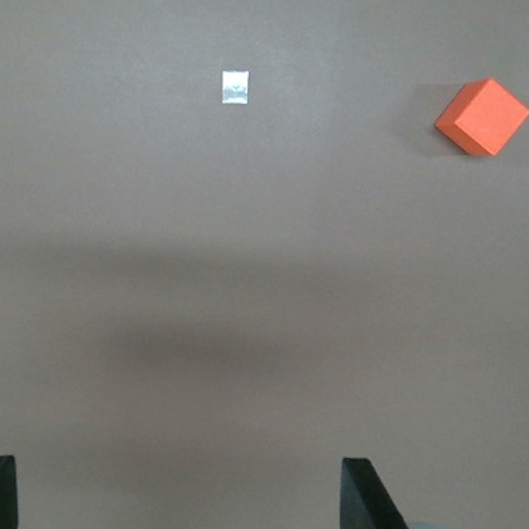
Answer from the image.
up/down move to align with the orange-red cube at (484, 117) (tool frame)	16.1 centimetres up
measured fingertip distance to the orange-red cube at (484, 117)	44.6 centimetres
